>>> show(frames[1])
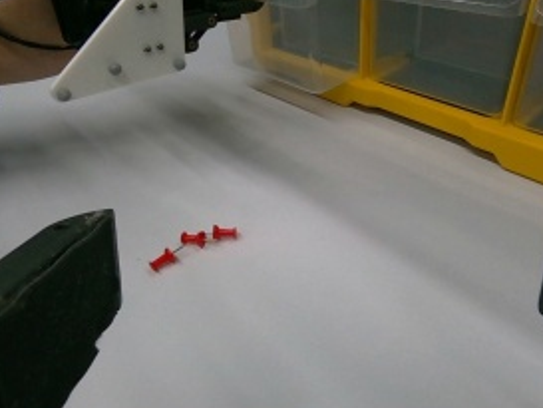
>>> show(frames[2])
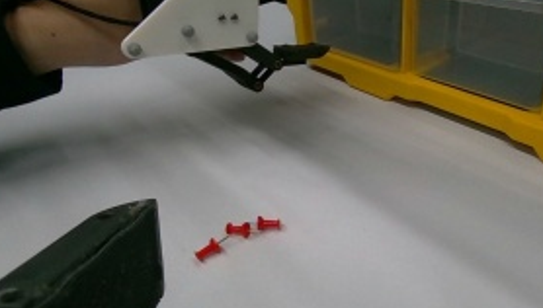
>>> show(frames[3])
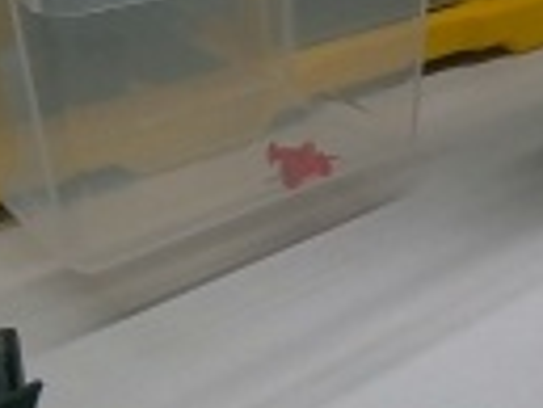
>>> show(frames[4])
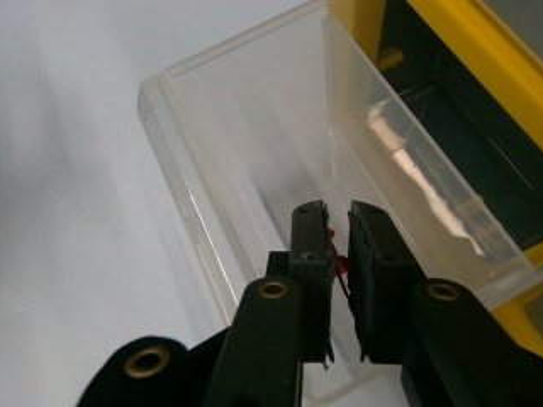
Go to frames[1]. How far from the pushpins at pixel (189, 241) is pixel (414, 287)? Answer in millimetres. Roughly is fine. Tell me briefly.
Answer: 127 millimeters
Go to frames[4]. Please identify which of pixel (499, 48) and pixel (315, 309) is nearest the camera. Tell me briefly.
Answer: Closer: pixel (315, 309)
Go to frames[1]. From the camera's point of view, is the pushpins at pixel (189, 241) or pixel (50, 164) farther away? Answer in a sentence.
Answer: Pixel (50, 164) sits farther back.
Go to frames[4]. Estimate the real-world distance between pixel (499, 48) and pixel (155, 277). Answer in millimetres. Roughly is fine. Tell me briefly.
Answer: 194 millimeters or so.
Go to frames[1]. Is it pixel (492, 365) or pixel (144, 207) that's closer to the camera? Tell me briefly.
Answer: Should be pixel (492, 365).
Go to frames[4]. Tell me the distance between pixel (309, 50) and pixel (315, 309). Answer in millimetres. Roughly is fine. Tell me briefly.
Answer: Somewhere around 116 millimeters.
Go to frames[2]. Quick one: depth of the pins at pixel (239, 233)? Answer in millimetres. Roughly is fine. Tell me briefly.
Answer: About 256 millimeters.
